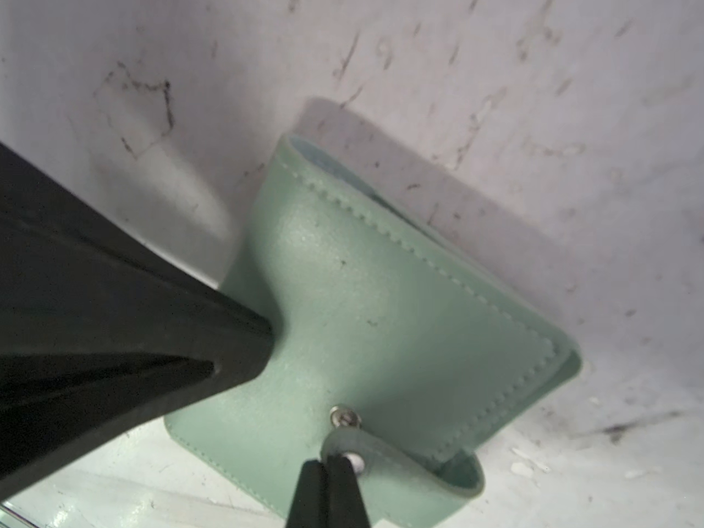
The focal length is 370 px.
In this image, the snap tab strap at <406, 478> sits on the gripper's right.
